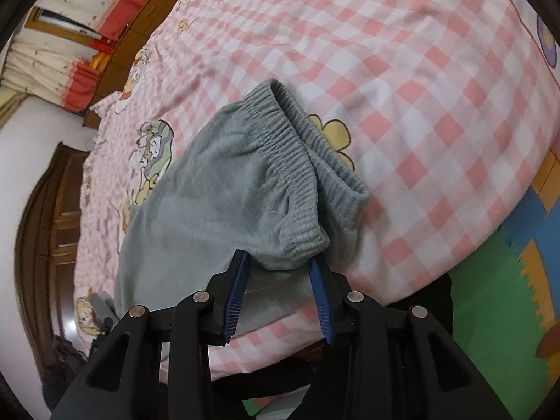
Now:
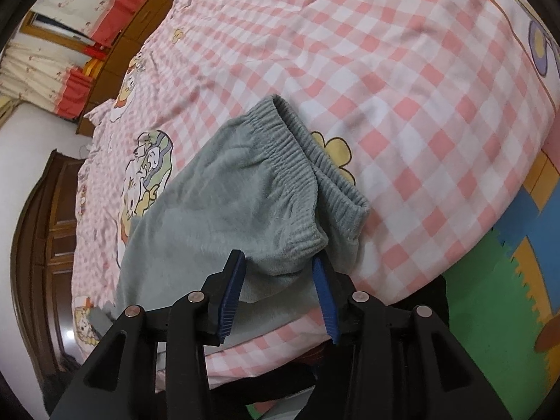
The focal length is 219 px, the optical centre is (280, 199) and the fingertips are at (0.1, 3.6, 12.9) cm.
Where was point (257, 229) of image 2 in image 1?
[249, 220]
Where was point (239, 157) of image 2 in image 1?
[233, 144]
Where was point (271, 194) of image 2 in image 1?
[264, 184]
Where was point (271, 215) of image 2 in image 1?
[265, 207]
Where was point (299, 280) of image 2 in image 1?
[294, 275]
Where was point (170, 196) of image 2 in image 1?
[166, 184]
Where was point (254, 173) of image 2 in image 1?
[248, 161]
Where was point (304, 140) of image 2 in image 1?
[300, 124]
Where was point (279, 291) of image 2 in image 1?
[273, 285]
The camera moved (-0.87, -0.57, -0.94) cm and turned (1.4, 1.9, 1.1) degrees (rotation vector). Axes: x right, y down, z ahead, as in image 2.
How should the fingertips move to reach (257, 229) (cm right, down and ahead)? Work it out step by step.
Same point in image 1: (249, 220)
Lens distortion: small
Corrected for the turn = (249, 220) rotated by (-1.4, -1.9, -1.1) degrees = (242, 226)
Shift in x = 242 − 257 = -15 px
Pixels from centre = 242 − 280 = -38 px
Depth = (focal length × move right − pixels from centre × move ahead) ÷ shift = (219 × (-0.87) − (-38) × (-0.94)) ÷ (-15) = (-190.53 − 35.72) ÷ (-15) = -226.25 ÷ (-15) = 15.1 cm
Right of the camera = (x − centre x) × depth ÷ focal length = (257 − 280) × 15.1 ÷ 219 = -1.6 cm
Down from the camera = (y − centre y) × depth ÷ focal length = (229 − 199) × 15.1 ÷ 219 = 2.1 cm
From the fingertips = (right, down, depth) − fingertips = (-1.6, 2.1, 15.1) − (0.1, 3.6, 12.9) = (-1.7, -1.5, 2.2) cm
Would closing now pinch that exact spot? no
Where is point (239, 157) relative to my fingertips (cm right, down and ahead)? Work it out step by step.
Same point in image 1: (233, 144)
Lens distortion: too large to triangulate
Estimated depth ≈ 15.9 cm
Right of the camera = (x − centre x) × depth ÷ focal length = (239 − 280) × 15.9 ÷ 219 = -3.0 cm
Down from the camera = (y − centre y) × depth ÷ focal length = (157 − 199) × 15.9 ÷ 219 = -3.0 cm
From the fingertips = (right, down, depth) − fingertips = (-3.0, -3.0, 15.9) − (0.1, 3.6, 12.9) = (-3.1, -6.6, 3.0) cm
Would closing now pinch that exact spot? no
